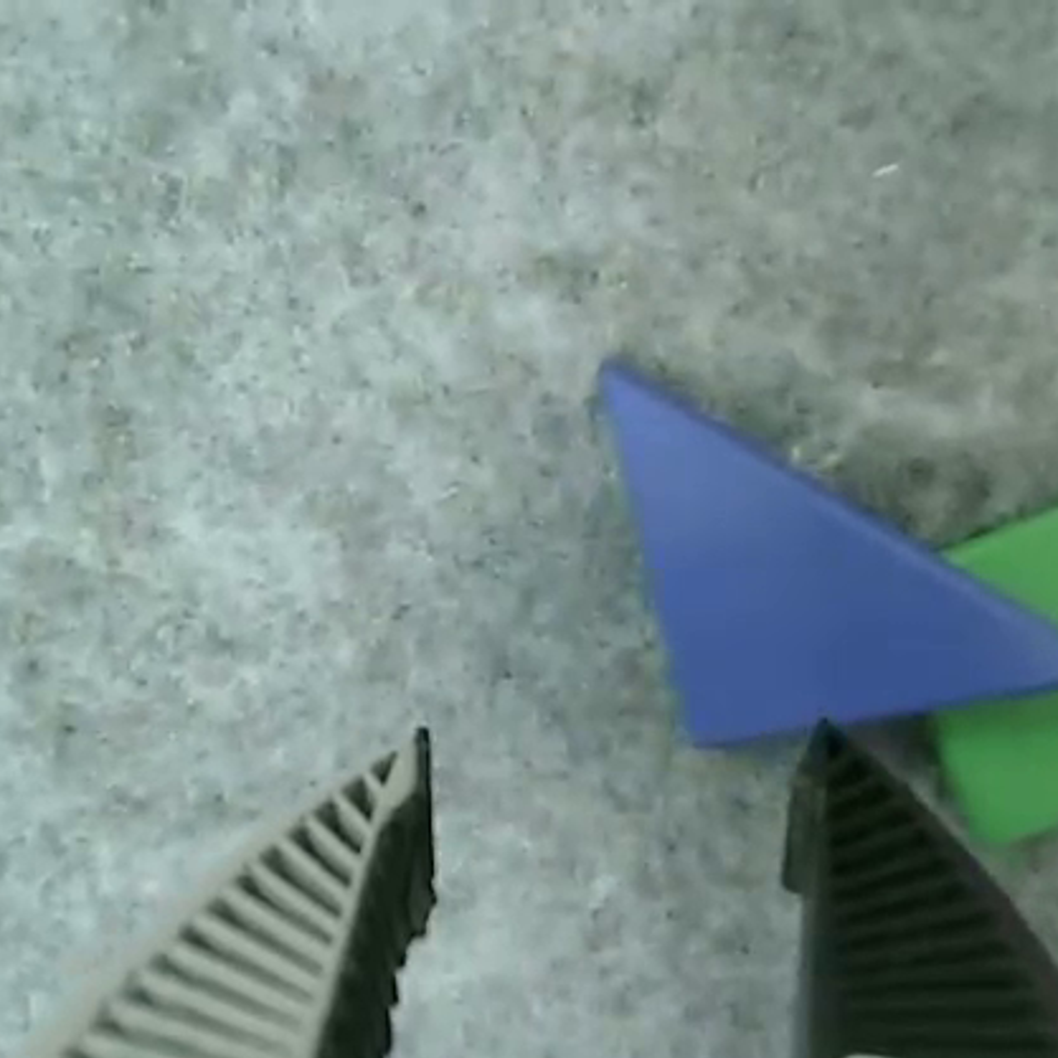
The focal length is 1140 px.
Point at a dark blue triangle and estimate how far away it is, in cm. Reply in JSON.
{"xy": [803, 610], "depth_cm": 13.2}
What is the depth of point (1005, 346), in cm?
14.5
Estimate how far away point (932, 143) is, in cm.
14.4
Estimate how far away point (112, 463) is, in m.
0.15
